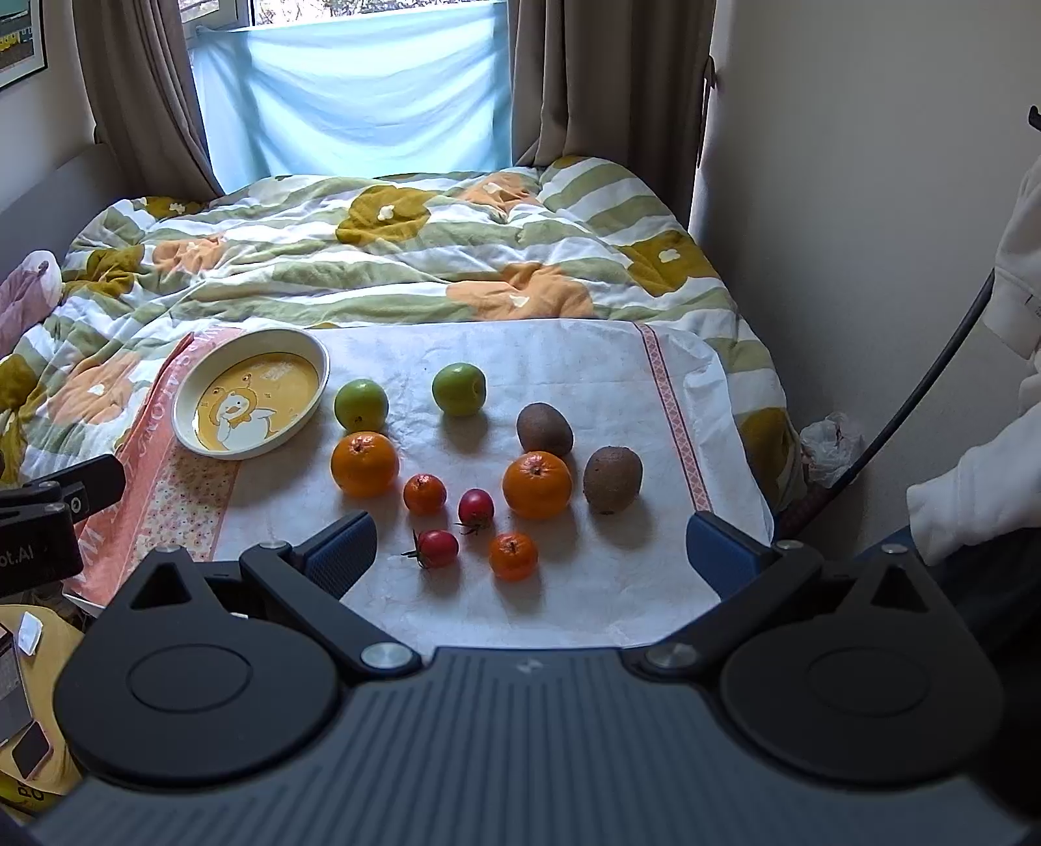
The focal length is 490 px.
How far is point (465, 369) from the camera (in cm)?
47.2
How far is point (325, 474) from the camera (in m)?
0.44
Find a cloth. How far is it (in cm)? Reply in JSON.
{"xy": [586, 365], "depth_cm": 55.0}
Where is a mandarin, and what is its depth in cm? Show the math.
Pixel: (513, 557)
Endpoints: (488, 561), (537, 553)
Span in pixels = √((537 - 488)² + (561 - 553)²) = 50 px
Real span ≈ 3.8 cm
Distance from the camera = focal length · real span / span in pixels = 490 · 3.8 / 50 = 37.2 cm
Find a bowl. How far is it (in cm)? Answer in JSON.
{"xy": [189, 391], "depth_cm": 47.2}
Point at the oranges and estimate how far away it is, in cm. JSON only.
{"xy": [365, 464], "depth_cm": 39.5}
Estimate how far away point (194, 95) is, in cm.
113.2
